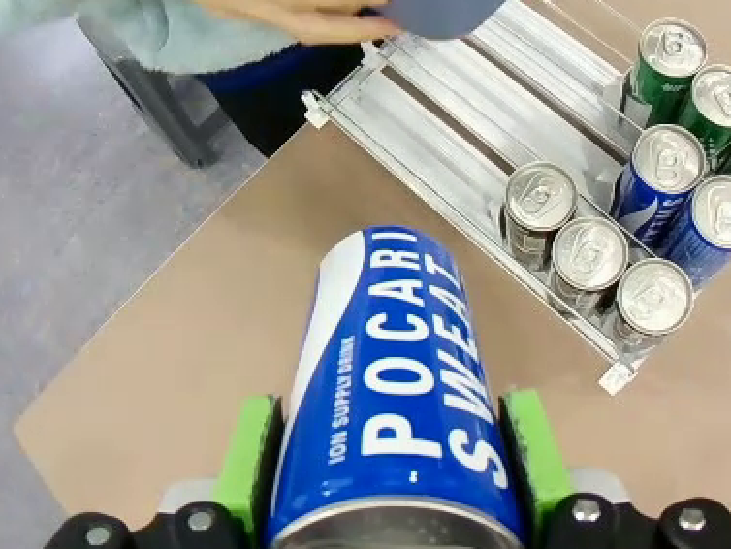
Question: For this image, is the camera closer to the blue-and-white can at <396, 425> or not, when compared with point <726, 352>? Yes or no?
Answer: Yes

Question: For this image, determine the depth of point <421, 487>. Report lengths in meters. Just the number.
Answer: 0.108

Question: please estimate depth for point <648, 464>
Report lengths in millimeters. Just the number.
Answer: 525

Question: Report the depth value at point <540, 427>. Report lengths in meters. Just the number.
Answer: 0.133

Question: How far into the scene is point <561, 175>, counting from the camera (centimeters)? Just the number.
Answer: 47.2

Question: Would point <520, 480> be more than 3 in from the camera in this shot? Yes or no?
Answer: Yes

